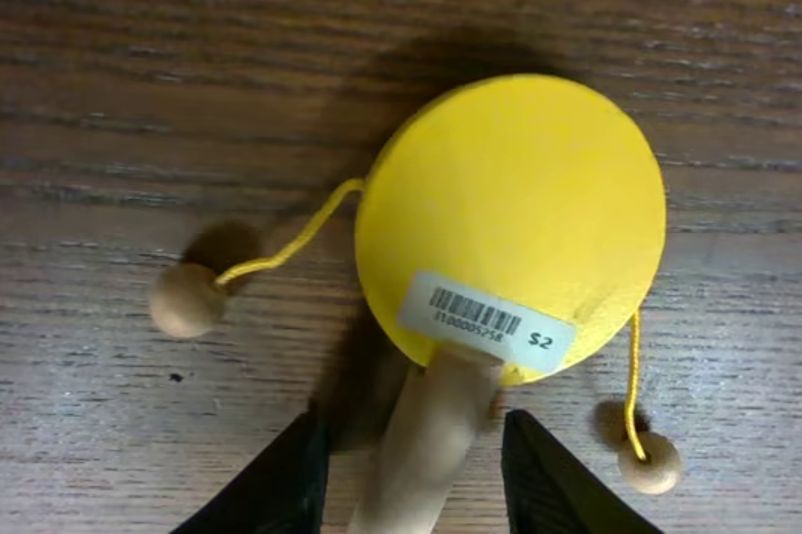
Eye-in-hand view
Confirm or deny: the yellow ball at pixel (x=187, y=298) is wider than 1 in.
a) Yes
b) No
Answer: b)
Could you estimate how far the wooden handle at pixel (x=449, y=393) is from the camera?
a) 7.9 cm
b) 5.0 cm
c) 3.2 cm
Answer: a)
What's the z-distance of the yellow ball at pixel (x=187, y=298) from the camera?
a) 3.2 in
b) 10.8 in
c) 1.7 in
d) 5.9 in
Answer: a)
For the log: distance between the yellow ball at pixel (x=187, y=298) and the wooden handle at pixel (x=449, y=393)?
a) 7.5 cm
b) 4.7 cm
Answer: b)
